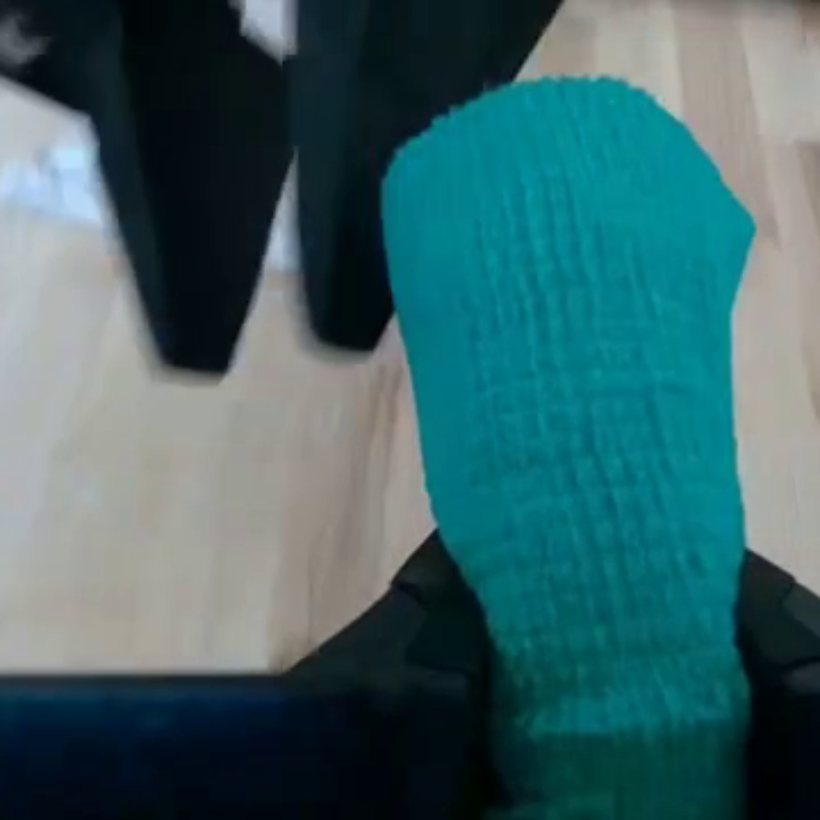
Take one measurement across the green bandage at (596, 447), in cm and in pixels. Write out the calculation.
True size ≈ 3.5 cm
Endpoints: (422, 447), (736, 447)
Apparent size = 736 − 422 = 314 px
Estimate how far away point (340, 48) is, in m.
0.085
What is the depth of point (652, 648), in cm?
6.8
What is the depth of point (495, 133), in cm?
7.9
